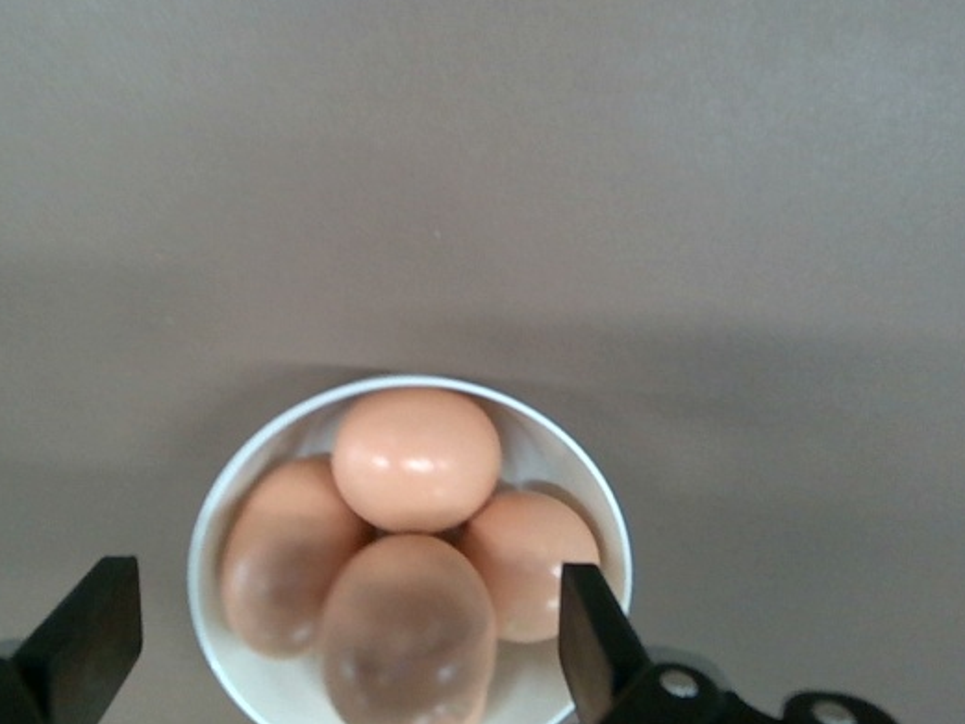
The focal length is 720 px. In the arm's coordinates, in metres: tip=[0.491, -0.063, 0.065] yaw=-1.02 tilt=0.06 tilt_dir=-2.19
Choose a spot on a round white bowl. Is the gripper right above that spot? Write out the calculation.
Round white bowl: at (225, 523)
Going straight down, the gripper lands at: (358, 524)
Gap right in the picture ≈ -0.037 m
Gap up in the picture ≈ -0.003 m
Picture right, in the arm's axes = (cos(yaw), sin(yaw)) = (cos(-1.02), sin(-1.02)) = (0.523, -0.852)
Picture up, in the arm's axes = (-sin(yaw), cos(yaw)) = (0.852, 0.523)
Move = gap right × picture right + gap up × picture up = -0.037 × (0.523, -0.852) + (-0.003) × (0.852, 0.523) = (-0.022, 0.030) m
Goal = tip + move = (0.491, -0.063) + (-0.022, 0.030) = (0.469, -0.033) m
Length of the move = √((-0.022)² + 0.030²) = 0.037 m
Lined up (within 0.02 m)? 0.037 ≥ 0.02, so no
